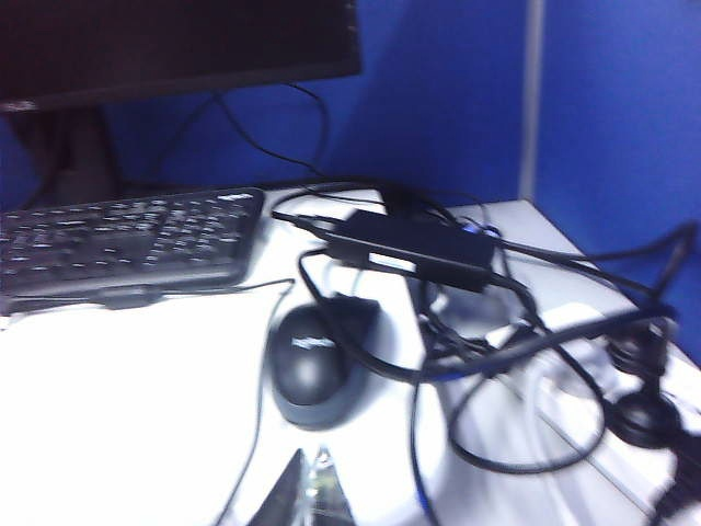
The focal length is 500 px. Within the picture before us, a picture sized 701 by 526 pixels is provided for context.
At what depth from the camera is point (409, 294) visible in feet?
1.199

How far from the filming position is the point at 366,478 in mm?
225

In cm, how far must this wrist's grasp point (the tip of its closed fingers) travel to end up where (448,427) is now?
17.1

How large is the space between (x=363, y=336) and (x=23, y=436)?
0.633ft

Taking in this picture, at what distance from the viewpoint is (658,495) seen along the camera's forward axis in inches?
9.19

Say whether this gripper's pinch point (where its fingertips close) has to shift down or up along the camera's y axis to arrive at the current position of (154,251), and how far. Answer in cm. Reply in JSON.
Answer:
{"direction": "up", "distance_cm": 4.5}

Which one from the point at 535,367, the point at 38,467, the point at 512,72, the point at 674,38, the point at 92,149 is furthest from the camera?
the point at 512,72

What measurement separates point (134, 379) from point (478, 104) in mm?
489

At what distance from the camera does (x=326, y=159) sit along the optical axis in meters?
0.626

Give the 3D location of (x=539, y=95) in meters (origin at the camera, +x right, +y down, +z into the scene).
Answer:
(0.216, -0.196, 0.592)

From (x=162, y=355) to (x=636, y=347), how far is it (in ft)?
0.982

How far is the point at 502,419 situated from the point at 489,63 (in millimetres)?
428

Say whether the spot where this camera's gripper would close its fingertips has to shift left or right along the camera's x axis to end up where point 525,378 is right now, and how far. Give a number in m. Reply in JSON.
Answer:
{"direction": "right", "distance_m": 0.111}

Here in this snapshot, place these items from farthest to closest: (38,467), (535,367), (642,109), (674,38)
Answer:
1. (642,109)
2. (674,38)
3. (535,367)
4. (38,467)

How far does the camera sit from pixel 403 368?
0.211m

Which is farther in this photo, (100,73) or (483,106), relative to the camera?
(483,106)

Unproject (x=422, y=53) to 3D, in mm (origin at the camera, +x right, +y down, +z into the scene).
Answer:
(75, -239, 575)

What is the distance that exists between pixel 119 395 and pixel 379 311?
161 millimetres

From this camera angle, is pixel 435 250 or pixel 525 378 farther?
pixel 435 250

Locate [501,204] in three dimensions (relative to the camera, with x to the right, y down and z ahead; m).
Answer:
(0.191, -0.075, 0.659)

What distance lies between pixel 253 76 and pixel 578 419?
1.207 feet

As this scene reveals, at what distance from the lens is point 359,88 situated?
589 millimetres

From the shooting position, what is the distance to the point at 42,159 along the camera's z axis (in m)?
0.511

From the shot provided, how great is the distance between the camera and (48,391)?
0.998 feet

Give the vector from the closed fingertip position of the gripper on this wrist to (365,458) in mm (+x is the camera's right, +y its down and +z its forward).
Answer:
(13, 55, 138)

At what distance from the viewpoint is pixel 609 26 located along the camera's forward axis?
425 millimetres
